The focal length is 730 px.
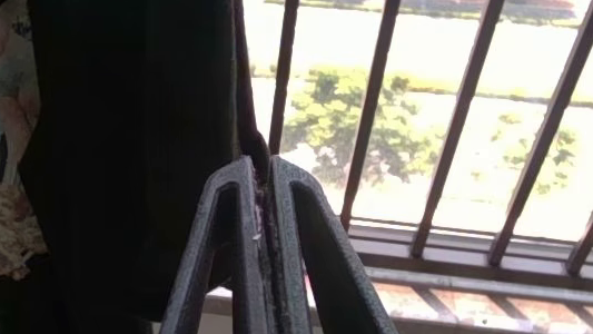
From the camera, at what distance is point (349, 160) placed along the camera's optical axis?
112.7cm

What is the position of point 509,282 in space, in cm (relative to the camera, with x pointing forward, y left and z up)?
(122.2, -34.0, -18.8)

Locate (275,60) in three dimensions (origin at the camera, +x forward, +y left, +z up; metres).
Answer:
(1.028, 0.032, 0.148)

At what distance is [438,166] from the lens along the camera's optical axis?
1130 mm

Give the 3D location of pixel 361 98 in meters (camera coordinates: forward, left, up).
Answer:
(1.077, -0.089, 0.098)

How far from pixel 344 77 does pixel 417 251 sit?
32.9 centimetres

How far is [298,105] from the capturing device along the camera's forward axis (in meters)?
1.092

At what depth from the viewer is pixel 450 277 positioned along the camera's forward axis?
122.2 cm

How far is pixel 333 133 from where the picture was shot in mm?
1125

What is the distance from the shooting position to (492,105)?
3.574ft

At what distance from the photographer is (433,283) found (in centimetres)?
122.2

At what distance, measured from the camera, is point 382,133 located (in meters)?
1.122

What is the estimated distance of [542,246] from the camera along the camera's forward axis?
125.1 cm
